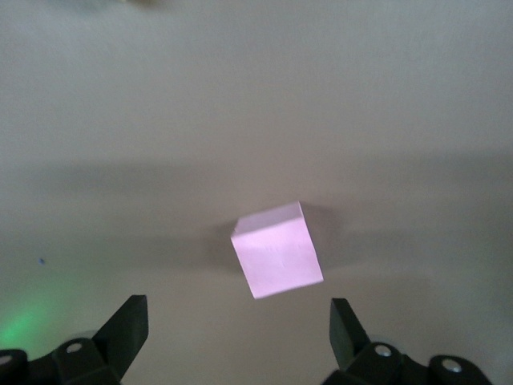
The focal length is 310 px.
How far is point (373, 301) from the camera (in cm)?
34.2
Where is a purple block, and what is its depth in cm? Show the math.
Pixel: (271, 241)
Edge pixels: (239, 262), (311, 240)
Apparent size = √((311 - 239)² + (262 - 240)²) = 75 px
Real size ≈ 6.3 cm
Depth = focal length × real size / apparent size = 310 × 6.3 / 75 = 26.0 cm
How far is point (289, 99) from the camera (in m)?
0.278
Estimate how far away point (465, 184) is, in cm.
29.5
